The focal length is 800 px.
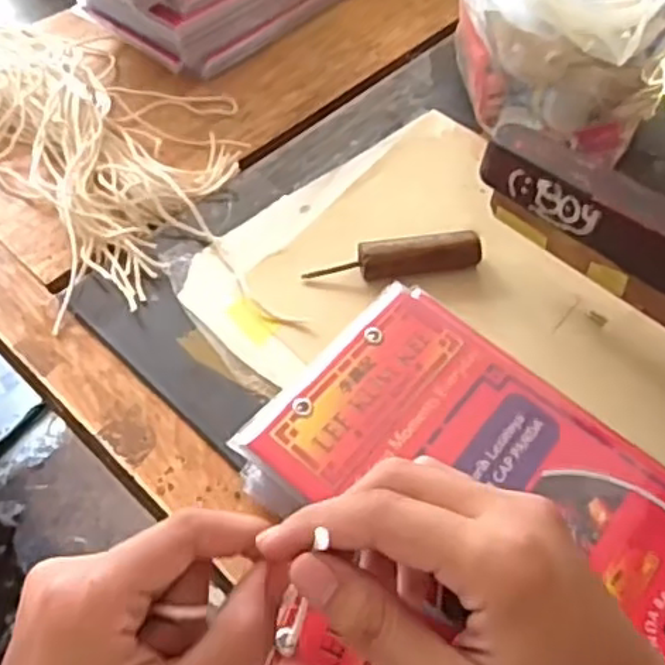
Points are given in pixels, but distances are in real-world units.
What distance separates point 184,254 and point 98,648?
0.242 metres

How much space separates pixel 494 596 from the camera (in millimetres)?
234

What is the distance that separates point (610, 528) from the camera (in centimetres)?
32.5

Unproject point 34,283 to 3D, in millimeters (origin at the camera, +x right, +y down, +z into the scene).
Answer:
(-163, -28, 428)

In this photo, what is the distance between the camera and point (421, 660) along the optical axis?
244 millimetres

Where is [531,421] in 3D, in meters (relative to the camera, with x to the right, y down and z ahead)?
(0.083, 0.036, 0.346)

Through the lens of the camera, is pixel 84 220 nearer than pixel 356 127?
Yes

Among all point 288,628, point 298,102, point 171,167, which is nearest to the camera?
point 288,628

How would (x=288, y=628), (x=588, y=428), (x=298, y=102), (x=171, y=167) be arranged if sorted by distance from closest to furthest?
(x=288, y=628) → (x=588, y=428) → (x=171, y=167) → (x=298, y=102)

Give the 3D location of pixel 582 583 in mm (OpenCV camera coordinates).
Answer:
(72, 72, 244)

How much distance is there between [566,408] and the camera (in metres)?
0.351

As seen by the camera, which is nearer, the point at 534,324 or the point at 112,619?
the point at 112,619

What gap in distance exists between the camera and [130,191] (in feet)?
1.475

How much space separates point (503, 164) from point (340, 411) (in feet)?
0.519

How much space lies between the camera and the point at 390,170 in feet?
1.604

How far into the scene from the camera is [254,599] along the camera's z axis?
0.263 metres

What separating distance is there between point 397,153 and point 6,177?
0.795ft

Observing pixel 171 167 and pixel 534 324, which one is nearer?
pixel 534 324

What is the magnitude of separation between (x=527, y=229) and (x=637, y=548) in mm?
179

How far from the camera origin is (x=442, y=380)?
352 mm

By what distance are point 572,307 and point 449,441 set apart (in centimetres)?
13.8

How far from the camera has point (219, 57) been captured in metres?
0.530

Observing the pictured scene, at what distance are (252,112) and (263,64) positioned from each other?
0.055 meters
